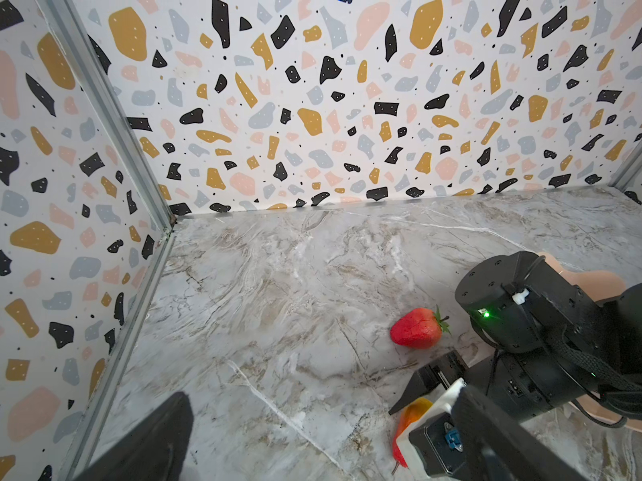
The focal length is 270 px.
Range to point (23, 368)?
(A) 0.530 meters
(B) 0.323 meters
B
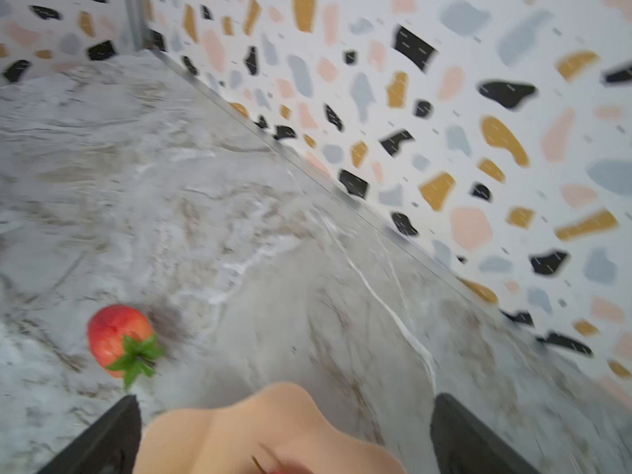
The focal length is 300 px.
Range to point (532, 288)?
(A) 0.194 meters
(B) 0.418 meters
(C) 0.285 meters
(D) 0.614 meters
B
